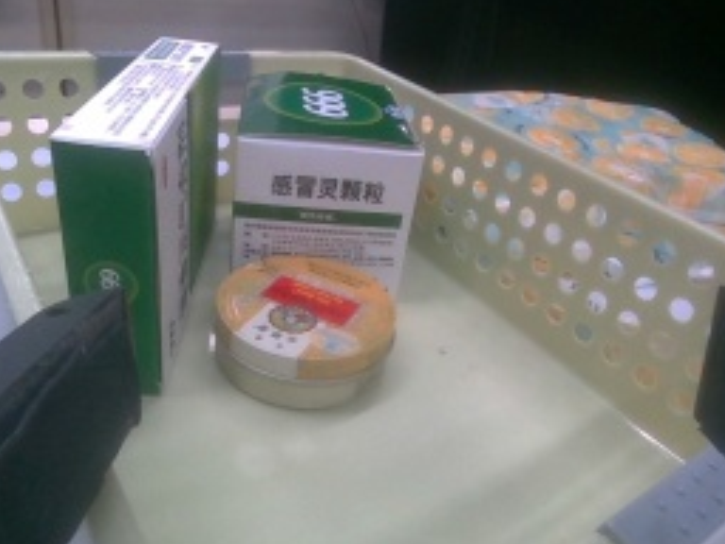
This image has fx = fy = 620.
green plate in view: no
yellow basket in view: yes
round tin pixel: (304, 330)
